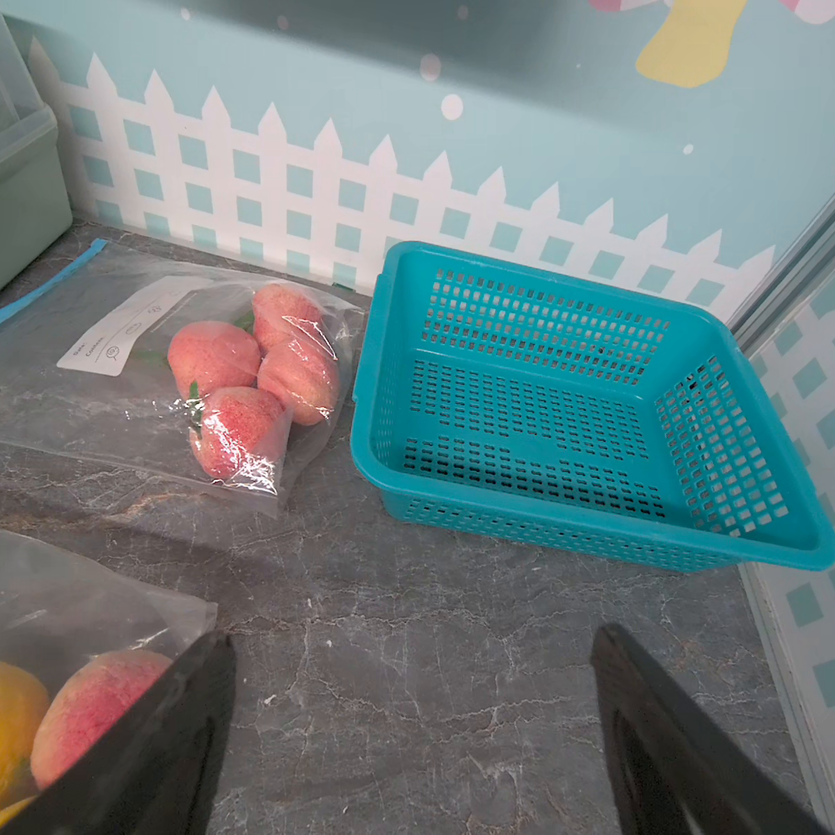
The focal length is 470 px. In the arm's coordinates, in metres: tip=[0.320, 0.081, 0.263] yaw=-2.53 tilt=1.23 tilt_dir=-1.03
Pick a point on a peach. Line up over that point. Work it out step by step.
Peach: pixel (111, 682)
Going straight down, the gripper lands at: (333, 810)
Error right in the image: about -0.124 m
Error up in the image: about 0.041 m
Image right, in the arm's axes = (cos(yaw), sin(yaw)) = (cos(-2.53), sin(-2.53)) = (-0.819, -0.574)
Image up, in the arm's axes = (-sin(yaw), cos(yaw)) = (0.574, -0.819)
Move = error right * image right + error up * image up = -0.124 * (-0.819, -0.574) + 0.041 * (0.574, -0.819) = (0.125, 0.038) m
New position = tip + move = (0.320, 0.081) + (0.125, 0.038) = (0.445, 0.119) m
Distance to move = sqrt(0.125^2 + 0.038^2) = 0.131 m
Lined up to begin with (within 0.02 m)? 0.131 >= 0.02, so no
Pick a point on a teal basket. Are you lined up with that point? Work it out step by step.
Teal basket: pixel (566, 415)
Going straight down, the gripper lands at: (333, 810)
Error right in the image: about 0.214 m
Error up in the image: about 0.315 m
Image right, in the arm's axes = (cos(yaw), sin(yaw)) = (cos(-2.53), sin(-2.53)) = (-0.819, -0.574)
Image up, in the arm's axes = (-sin(yaw), cos(yaw)) = (0.574, -0.819)
Move = error right * image right + error up * image up = 0.214 * (-0.819, -0.574) + 0.315 * (0.574, -0.819) = (0.006, -0.381) m
New position = tip + move = (0.320, 0.081) + (0.006, -0.381) = (0.326, -0.300) m
Distance to move = sqrt(0.006^2 + (-0.381)^2) = 0.381 m
Lined up (within 0.02 m)? 0.381 >= 0.02, so no
